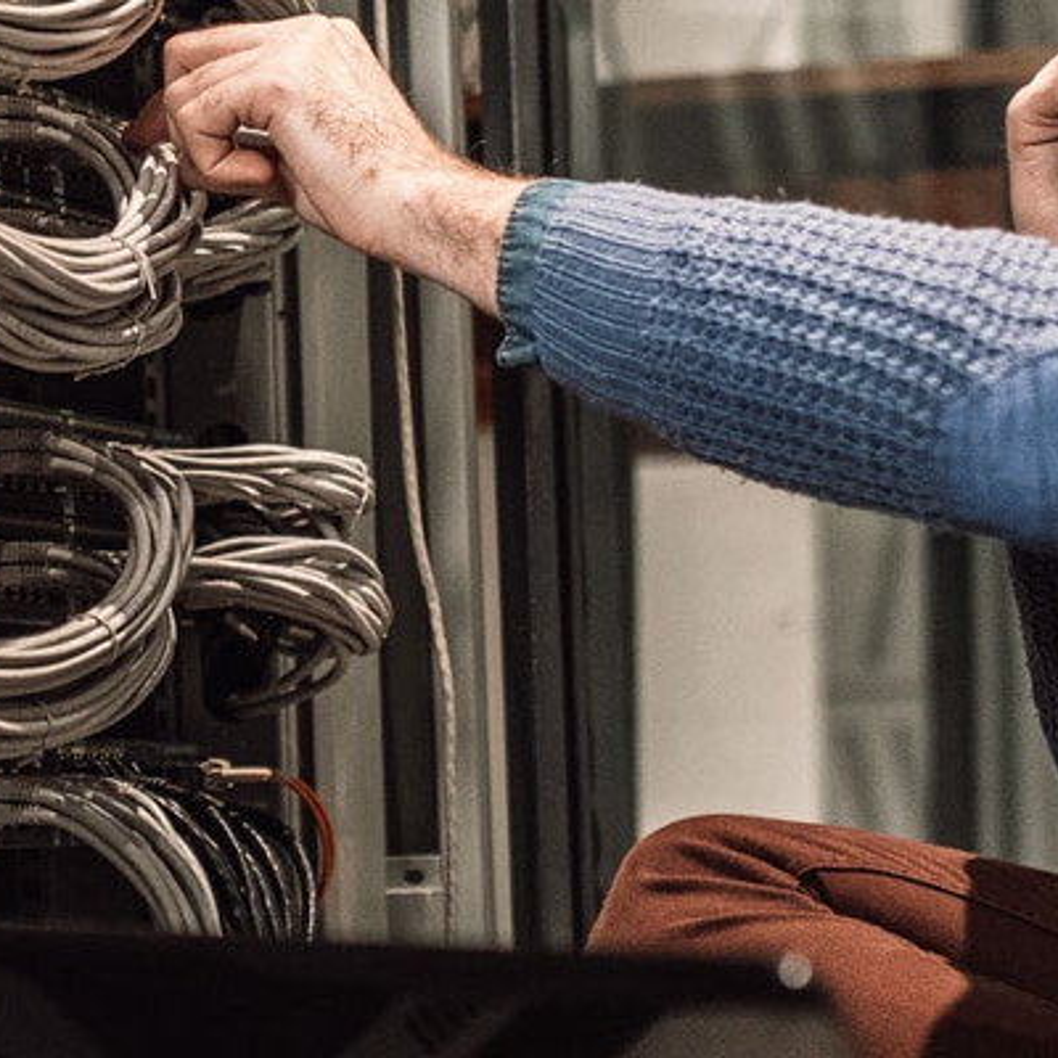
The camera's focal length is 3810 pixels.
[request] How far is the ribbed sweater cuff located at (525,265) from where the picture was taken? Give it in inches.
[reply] Around 61.1 inches.
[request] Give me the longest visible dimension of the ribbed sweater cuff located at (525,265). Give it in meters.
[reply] Around 0.077 meters.
